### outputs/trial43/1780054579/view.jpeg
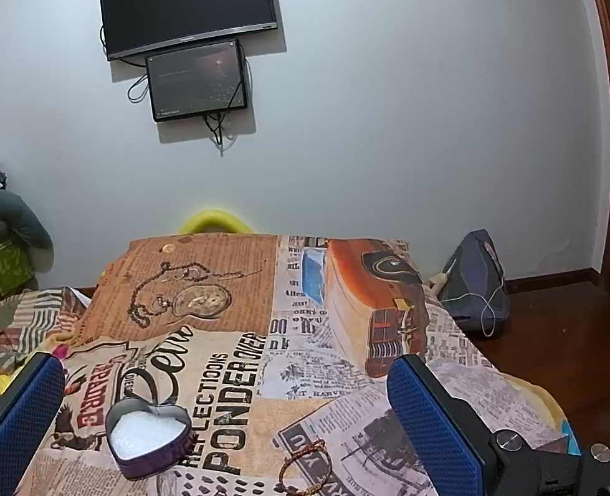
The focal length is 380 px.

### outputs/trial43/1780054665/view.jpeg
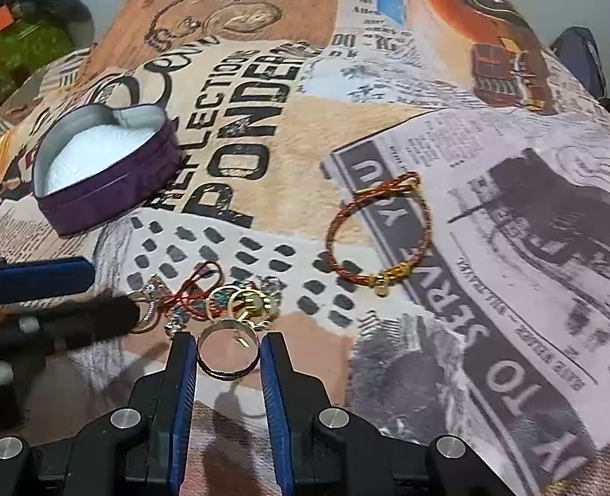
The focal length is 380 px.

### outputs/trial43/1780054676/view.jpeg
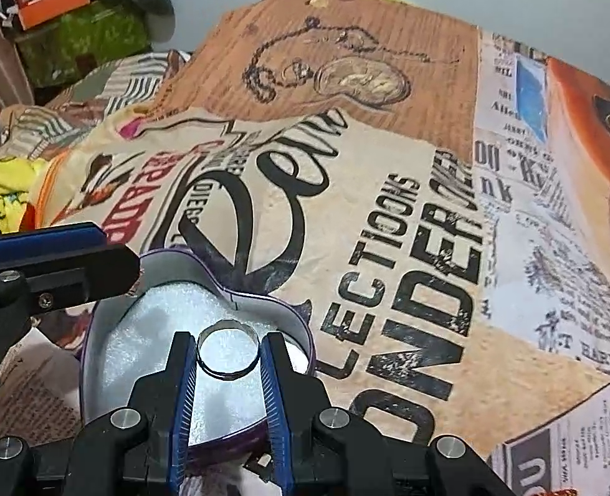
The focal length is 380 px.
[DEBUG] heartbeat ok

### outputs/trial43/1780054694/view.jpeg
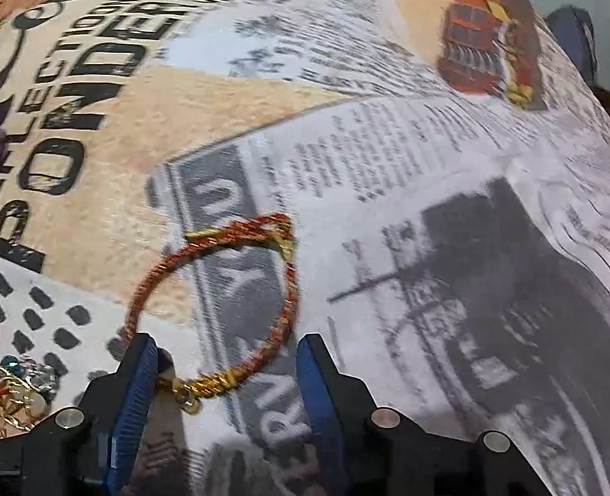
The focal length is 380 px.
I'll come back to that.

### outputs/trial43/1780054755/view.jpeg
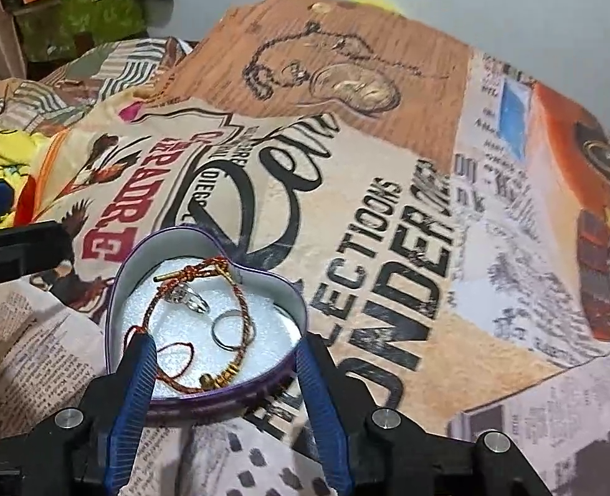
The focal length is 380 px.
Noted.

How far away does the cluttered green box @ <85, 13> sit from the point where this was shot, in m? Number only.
1.11
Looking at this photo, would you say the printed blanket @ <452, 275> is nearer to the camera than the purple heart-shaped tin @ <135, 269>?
No.
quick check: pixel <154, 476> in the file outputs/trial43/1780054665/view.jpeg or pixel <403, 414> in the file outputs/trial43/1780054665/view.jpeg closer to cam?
pixel <154, 476> in the file outputs/trial43/1780054665/view.jpeg
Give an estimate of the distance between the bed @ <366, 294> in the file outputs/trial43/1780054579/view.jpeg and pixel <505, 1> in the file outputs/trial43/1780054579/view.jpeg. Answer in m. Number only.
1.60
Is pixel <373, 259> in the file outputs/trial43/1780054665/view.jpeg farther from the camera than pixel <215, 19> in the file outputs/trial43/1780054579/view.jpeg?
No.
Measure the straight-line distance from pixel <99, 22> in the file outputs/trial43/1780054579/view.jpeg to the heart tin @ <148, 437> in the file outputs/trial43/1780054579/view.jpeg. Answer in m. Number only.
1.72
